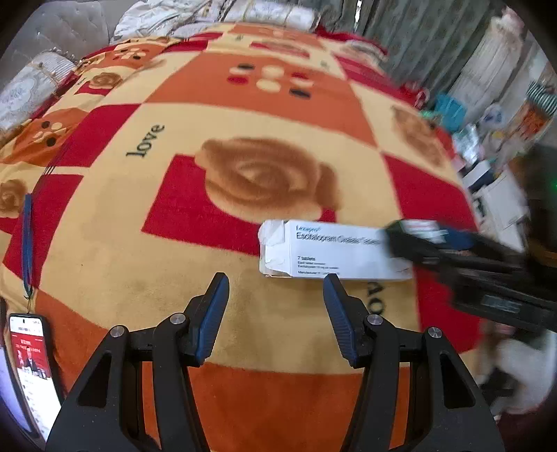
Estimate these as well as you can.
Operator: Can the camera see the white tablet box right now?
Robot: yes
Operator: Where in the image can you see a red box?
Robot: no red box in this image
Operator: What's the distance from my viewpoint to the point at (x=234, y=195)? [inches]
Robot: 6.9
